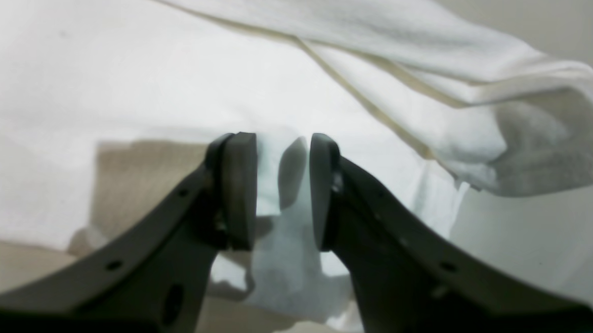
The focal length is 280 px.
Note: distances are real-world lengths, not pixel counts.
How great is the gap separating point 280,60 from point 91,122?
9.0cm

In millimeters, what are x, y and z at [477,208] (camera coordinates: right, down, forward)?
(108, 25, 165)

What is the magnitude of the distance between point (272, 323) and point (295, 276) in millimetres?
29

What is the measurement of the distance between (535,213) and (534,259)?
32 millimetres

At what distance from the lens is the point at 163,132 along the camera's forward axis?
0.13 m

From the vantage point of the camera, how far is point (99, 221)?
0.412ft

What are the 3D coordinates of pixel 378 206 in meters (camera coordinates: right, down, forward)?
(0.021, 0.011, 0.072)

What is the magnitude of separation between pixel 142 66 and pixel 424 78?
141 millimetres

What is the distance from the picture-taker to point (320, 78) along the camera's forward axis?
14.4cm

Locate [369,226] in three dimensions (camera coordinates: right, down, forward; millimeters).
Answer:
(19, 15, 71)

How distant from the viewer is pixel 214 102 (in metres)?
0.13

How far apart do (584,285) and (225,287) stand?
0.26 meters

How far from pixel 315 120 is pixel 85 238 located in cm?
12.1

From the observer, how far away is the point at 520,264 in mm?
179

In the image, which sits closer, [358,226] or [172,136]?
[358,226]

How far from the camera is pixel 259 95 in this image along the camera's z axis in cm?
13.7

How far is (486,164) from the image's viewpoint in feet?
0.51

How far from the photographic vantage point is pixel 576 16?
17.0 cm

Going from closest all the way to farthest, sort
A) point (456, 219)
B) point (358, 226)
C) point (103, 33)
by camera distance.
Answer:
point (358, 226)
point (103, 33)
point (456, 219)

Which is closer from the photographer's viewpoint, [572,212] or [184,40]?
[184,40]

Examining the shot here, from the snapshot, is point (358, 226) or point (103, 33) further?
point (103, 33)

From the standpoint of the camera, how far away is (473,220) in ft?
0.54

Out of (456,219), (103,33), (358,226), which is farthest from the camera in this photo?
(456,219)
